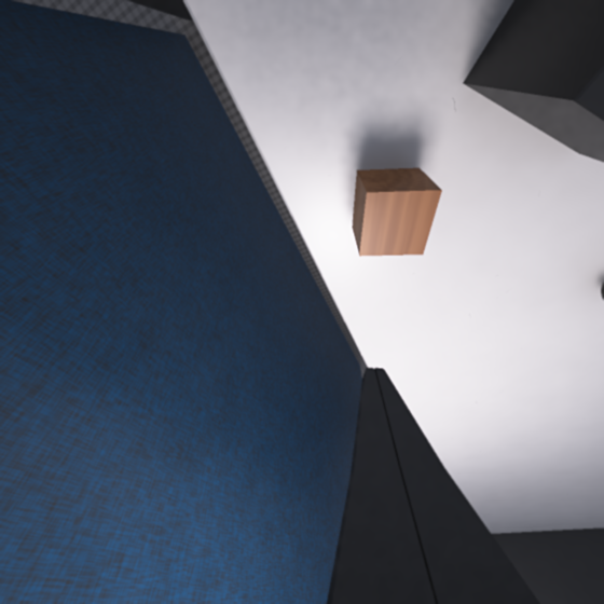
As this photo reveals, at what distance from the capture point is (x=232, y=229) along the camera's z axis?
70.7 centimetres

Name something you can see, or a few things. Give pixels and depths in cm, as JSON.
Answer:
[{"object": "block", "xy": [394, 211], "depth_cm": 17.1}]

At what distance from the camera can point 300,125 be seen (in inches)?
7.07

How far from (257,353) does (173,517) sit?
13.28 inches

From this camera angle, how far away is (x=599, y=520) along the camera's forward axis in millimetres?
901

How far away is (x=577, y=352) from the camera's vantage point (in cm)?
32.9

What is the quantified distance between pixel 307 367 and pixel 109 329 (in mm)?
665

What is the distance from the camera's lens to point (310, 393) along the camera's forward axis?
0.858 meters

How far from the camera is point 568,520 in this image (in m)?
0.908

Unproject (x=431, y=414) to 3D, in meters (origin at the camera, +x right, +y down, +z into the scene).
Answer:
(0.209, 0.181, 0.439)

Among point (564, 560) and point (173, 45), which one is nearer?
point (173, 45)

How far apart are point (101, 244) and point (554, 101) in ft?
1.405

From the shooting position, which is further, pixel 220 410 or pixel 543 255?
pixel 220 410

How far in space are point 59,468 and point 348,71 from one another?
382mm

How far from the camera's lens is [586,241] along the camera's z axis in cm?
23.1

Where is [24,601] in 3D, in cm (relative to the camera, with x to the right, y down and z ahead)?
(-20.4, 22.0, 20.1)

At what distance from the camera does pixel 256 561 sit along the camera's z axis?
427 mm

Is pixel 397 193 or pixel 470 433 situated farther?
pixel 470 433
